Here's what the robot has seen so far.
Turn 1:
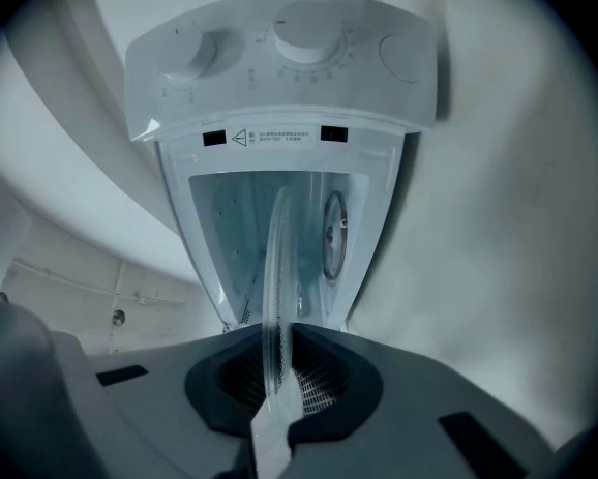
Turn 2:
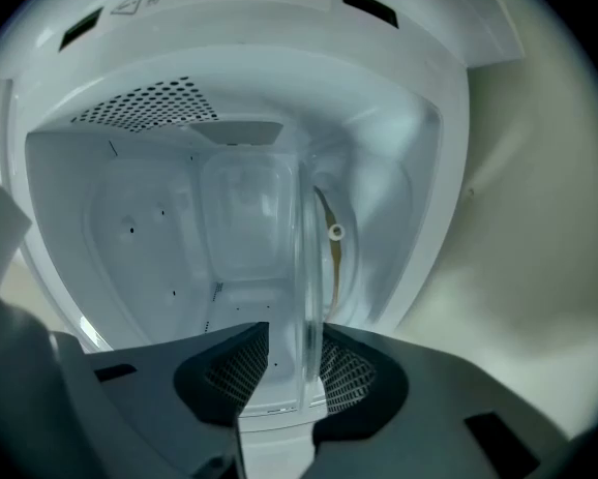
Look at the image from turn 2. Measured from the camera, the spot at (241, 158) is 245 mm away.
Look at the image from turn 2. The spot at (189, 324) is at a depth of 207 mm.
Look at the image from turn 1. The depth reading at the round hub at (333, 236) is 300 mm.
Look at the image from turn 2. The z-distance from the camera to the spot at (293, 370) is 189 mm.
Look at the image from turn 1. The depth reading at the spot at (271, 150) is 124 mm.
